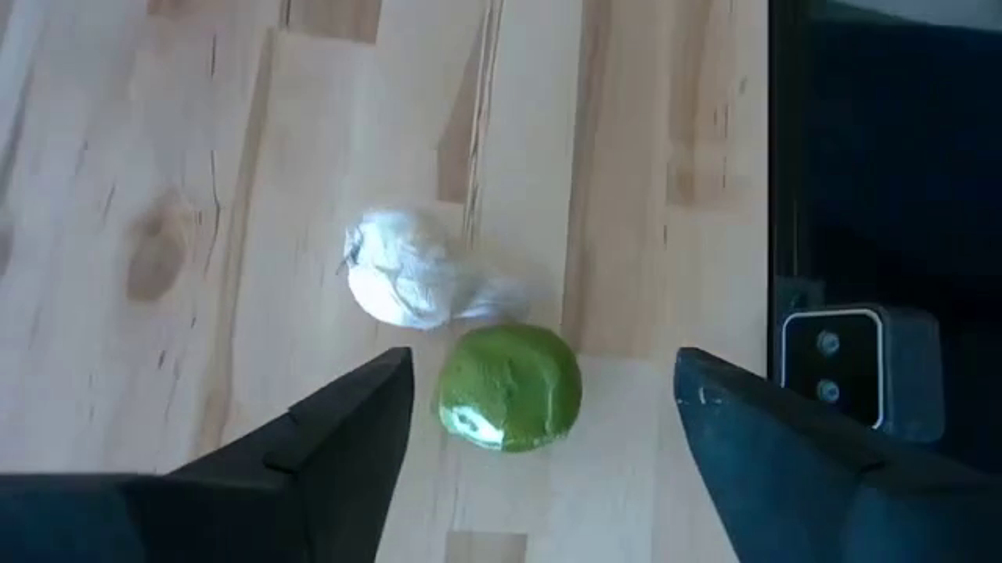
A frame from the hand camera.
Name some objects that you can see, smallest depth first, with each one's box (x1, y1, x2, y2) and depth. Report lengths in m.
1. crumpled white plastic bag: [344, 210, 529, 330]; 0.159 m
2. green round fruit: [437, 324, 582, 452]; 0.159 m

